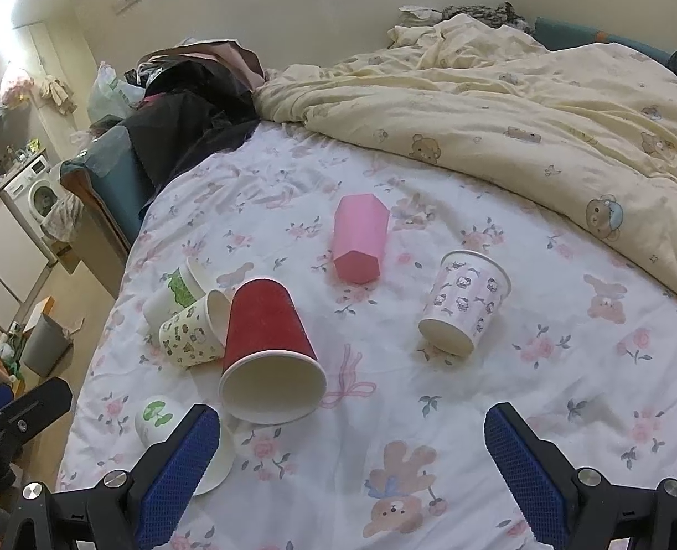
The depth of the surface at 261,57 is 133 cm.
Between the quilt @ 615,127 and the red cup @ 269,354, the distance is 63 cm.
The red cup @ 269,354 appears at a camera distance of 23 cm.
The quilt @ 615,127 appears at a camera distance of 40 cm.
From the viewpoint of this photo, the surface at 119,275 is 91 cm away.
